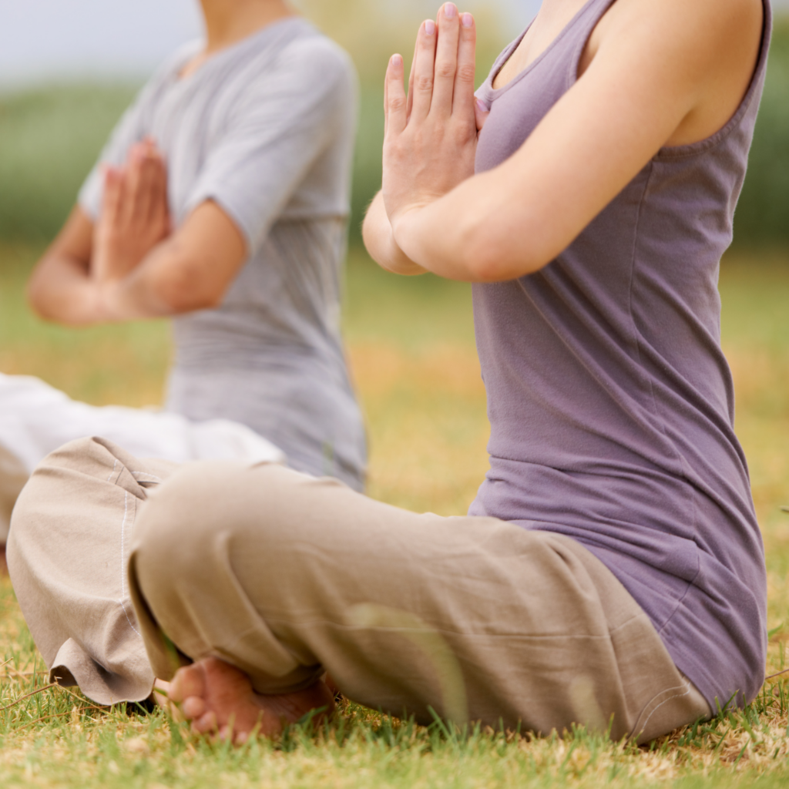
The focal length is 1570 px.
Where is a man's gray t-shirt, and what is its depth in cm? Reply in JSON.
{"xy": [285, 225], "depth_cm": 202.3}
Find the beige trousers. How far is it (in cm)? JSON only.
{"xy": [331, 595], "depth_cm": 117.3}
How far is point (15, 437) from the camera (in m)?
1.822
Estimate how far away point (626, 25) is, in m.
1.215
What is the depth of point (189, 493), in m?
1.176
